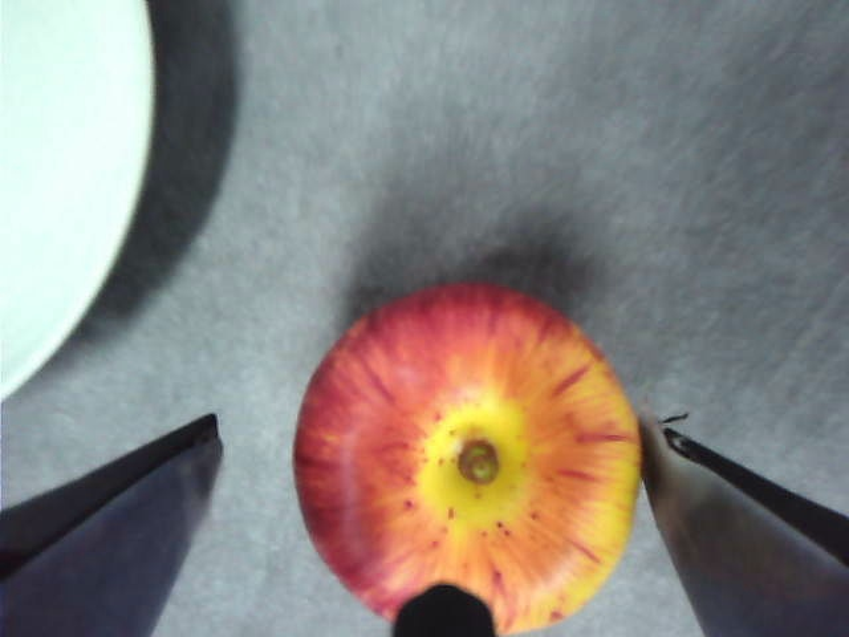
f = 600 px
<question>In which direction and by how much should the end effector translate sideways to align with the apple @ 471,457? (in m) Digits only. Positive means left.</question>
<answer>-0.007</answer>
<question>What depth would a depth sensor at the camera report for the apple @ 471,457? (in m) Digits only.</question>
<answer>0.107</answer>
